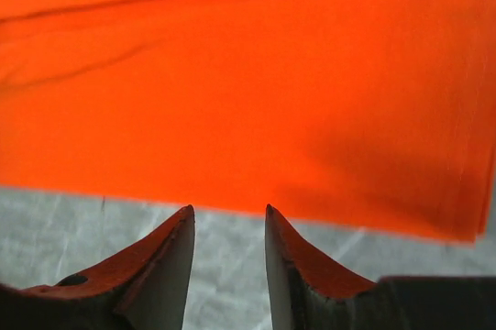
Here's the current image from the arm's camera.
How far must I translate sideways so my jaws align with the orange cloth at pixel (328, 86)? Probably 4.9 cm to the right.
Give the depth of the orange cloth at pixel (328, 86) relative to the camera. About 18.2 cm.
